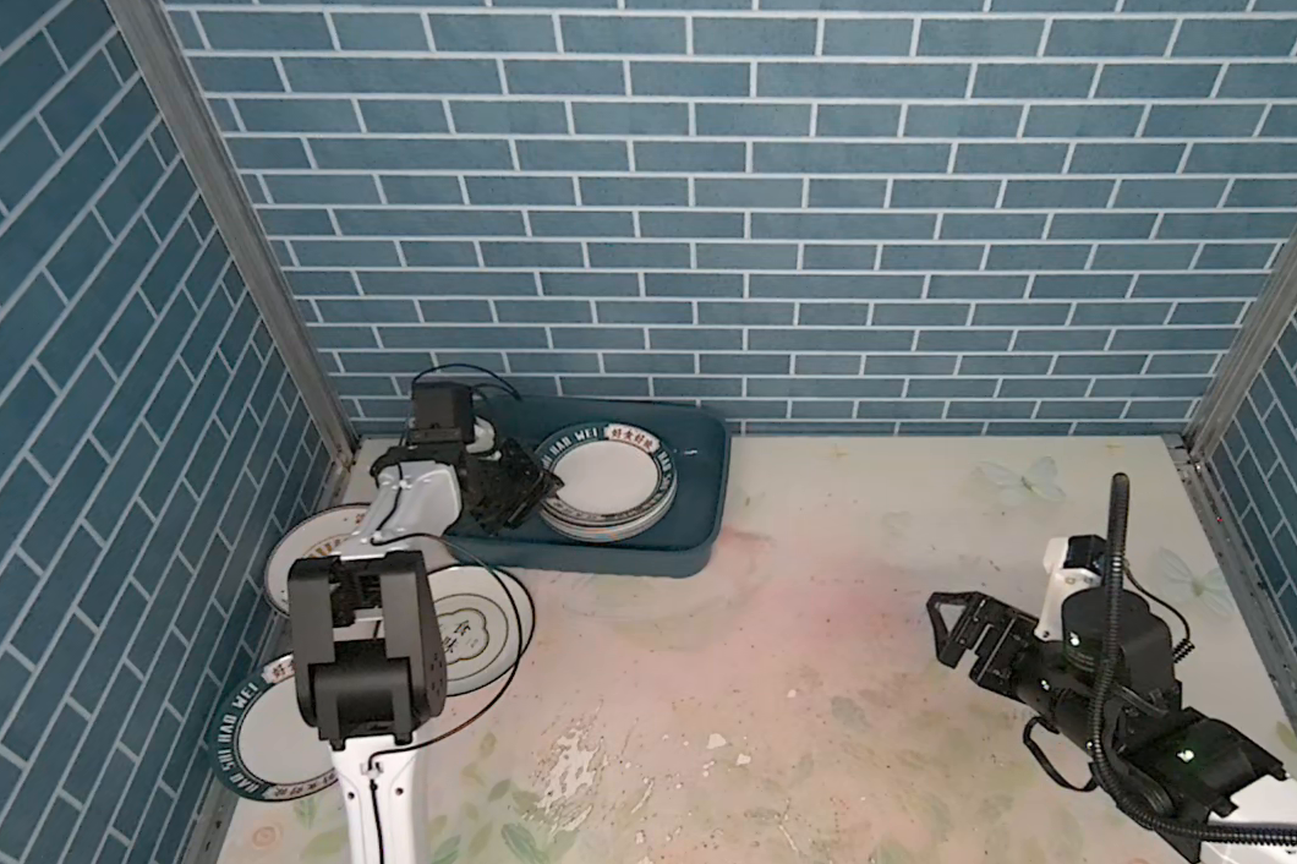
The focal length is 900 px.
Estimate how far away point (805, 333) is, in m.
1.145
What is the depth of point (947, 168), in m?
0.983
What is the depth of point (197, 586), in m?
0.945
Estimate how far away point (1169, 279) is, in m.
1.093
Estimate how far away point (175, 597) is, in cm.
91.4
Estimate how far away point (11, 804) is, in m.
0.698
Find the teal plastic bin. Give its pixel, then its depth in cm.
(695, 430), 120.3 cm
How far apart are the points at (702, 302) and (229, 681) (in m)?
0.698
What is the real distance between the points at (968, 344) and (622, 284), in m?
0.446
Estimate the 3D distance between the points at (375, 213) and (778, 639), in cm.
67.2
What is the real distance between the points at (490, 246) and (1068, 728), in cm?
81.8
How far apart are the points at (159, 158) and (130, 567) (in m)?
0.411
